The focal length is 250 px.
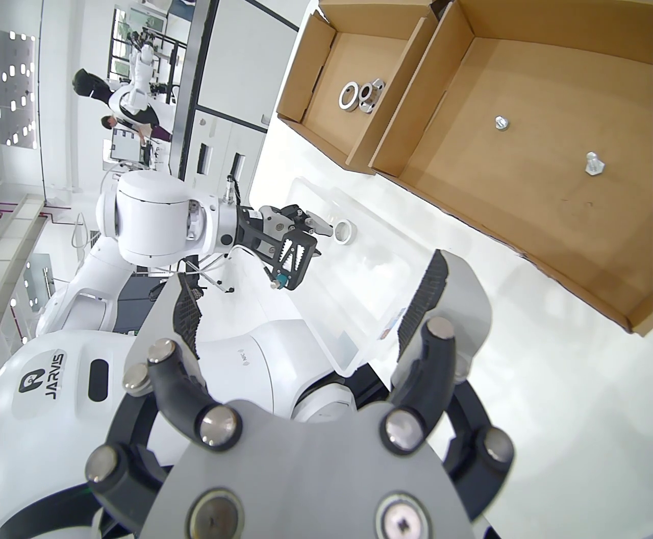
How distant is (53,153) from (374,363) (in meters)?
6.786

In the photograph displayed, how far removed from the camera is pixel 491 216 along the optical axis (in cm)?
28.1

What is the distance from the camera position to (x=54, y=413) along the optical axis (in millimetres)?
275

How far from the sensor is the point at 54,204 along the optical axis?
4849 millimetres

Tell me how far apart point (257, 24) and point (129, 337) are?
97.0 centimetres

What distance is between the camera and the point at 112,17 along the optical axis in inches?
145.38

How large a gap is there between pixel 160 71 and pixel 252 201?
3.337m

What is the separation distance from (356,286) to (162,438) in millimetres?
377

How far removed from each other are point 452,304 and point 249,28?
3.438 feet

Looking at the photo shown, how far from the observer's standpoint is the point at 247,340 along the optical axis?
0.515 metres

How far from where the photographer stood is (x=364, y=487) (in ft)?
0.160

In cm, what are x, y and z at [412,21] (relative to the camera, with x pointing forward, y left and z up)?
(32.0, -14.5, 34.4)

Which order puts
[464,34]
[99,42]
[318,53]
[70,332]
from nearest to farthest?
1. [464,34]
2. [70,332]
3. [318,53]
4. [99,42]

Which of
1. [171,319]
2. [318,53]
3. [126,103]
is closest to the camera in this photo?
[171,319]

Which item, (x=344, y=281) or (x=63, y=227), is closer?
(x=344, y=281)

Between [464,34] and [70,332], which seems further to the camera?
[70,332]

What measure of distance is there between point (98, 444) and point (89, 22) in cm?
639.0

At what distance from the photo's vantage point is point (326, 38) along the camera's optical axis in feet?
1.660

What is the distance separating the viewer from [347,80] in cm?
48.2

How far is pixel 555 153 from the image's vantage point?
0.231 m

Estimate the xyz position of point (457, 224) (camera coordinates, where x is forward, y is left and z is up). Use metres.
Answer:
(0.315, -0.192, 0.050)

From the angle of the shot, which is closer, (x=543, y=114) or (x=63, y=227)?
(x=543, y=114)

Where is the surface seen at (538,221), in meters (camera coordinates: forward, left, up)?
(0.244, -0.243, 0.044)
